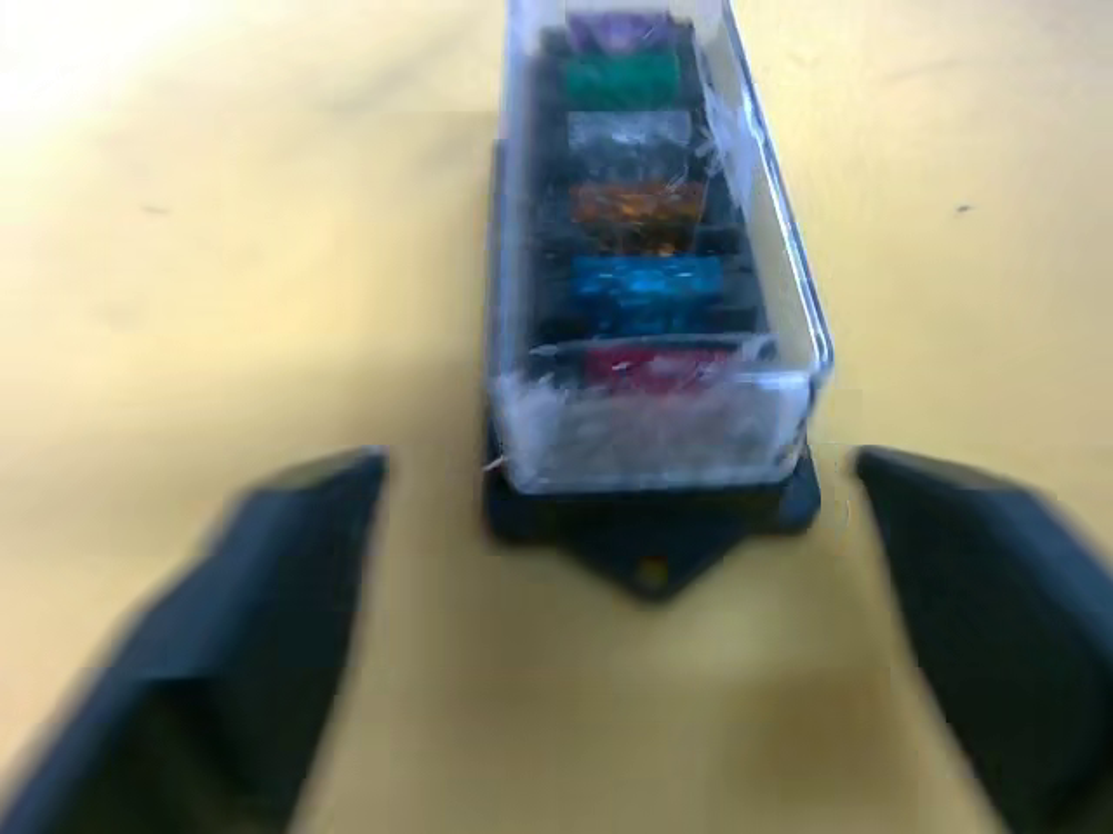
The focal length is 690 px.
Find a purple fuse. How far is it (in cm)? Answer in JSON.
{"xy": [616, 33], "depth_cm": 12.4}
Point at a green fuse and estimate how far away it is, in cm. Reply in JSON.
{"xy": [600, 82], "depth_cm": 11.9}
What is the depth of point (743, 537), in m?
0.105
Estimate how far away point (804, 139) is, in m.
0.160
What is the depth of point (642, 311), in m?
0.093
